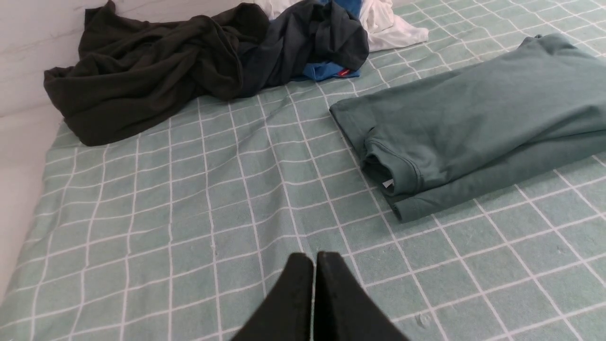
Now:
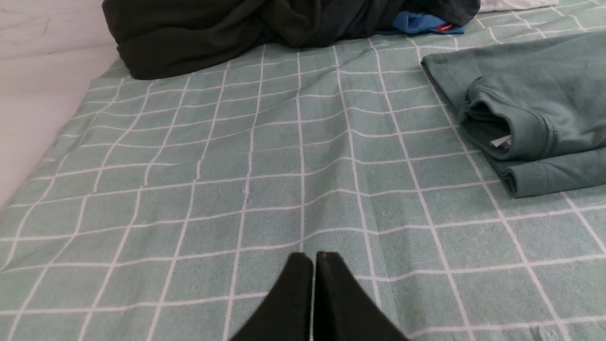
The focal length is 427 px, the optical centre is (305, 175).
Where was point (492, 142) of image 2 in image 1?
[383, 183]
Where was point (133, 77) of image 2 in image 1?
[85, 145]
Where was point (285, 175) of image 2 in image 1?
[240, 227]
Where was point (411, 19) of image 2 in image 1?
[316, 68]
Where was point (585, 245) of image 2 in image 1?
[446, 253]
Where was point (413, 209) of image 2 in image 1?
[336, 242]
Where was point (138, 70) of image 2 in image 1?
[89, 140]
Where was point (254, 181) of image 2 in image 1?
[217, 235]
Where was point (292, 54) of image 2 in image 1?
[224, 107]
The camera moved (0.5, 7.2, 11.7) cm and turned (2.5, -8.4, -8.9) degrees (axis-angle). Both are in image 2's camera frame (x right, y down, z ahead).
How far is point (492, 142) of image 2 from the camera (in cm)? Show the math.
Same point in image 1: (383, 183)
Lens distortion: small
Corrected for the turn = (383, 183) rotated by (-2.5, 8.4, 8.9) degrees = (446, 220)
Disparity in y = 220 − 142 = 78 px
Pixels from centre = 220 − 175 = 45 px
Depth = (focal length × move down − pixels from centre × move ahead) / disparity = (427 × 7.2 − 45 × 11.7) / 78 = (3074.4 − 526.5) / 78 = 2547.9 / 78 = 32.7 cm
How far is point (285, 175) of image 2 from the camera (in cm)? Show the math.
Same point in image 1: (240, 227)
Lens distortion: small
Corrected for the turn = (240, 227) rotated by (-2.5, 8.4, 8.9) degrees = (294, 239)
Disparity in y = 239 − 175 = 64 px
Pixels from centre = 239 − 175 = 64 px
Depth = (focal length × move down − pixels from centre × move ahead) / disparity = (427 × 7.2 − 64 × 11.7) / 64 = (3074.4 − 748.8) / 64 = 2325.6 / 64 = 36.3 cm
